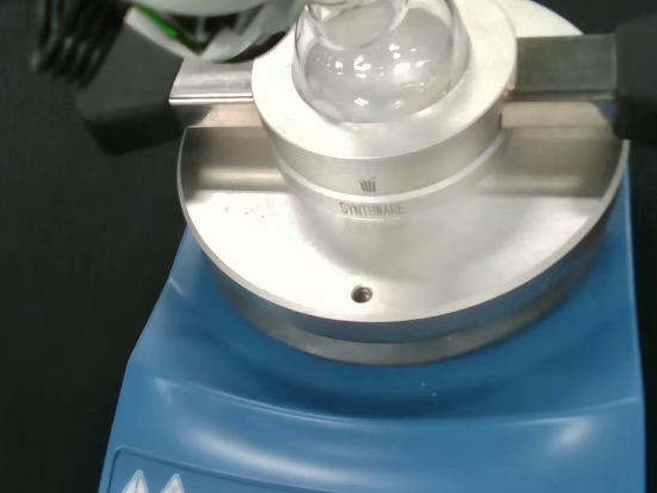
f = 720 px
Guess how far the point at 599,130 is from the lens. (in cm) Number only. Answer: 22.2
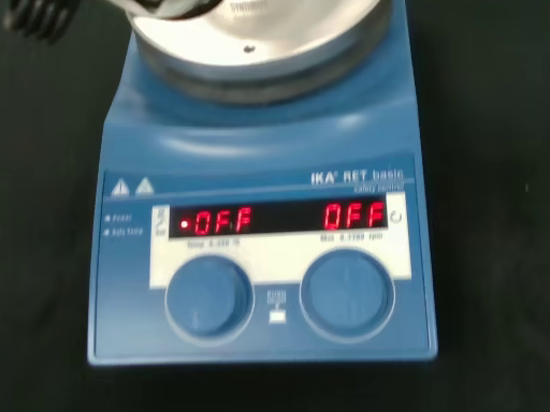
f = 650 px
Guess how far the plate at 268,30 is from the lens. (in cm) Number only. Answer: 31.9
